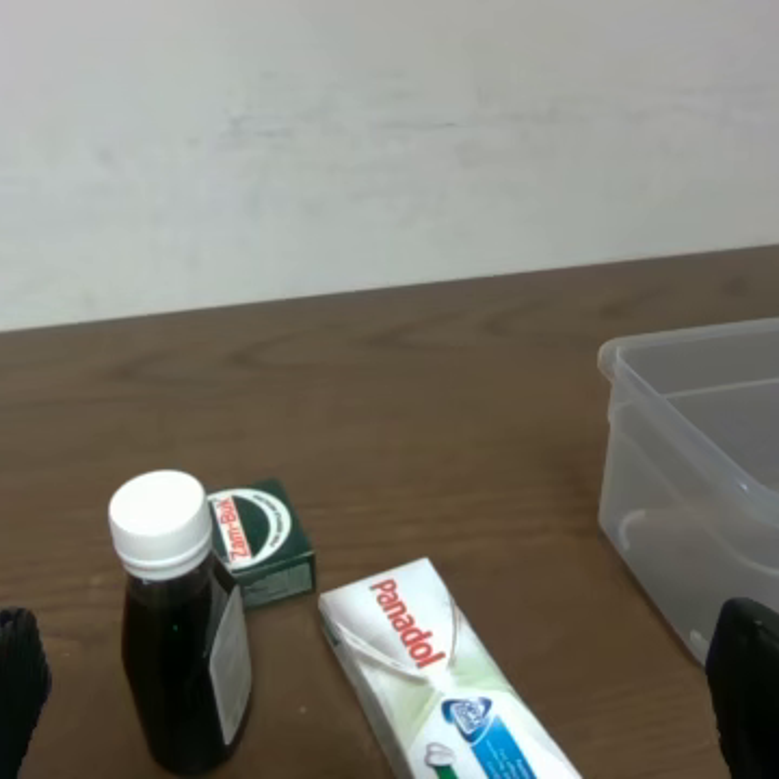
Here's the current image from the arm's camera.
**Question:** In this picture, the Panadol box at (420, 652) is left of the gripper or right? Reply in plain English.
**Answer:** Measured against the claw, the Panadol box at (420, 652) lies right.

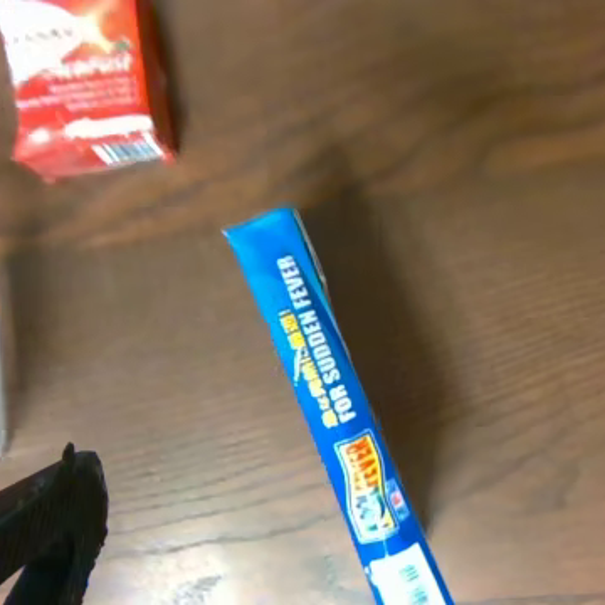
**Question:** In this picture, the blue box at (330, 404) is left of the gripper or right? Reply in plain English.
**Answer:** Measured against the claw, the blue box at (330, 404) lies left.

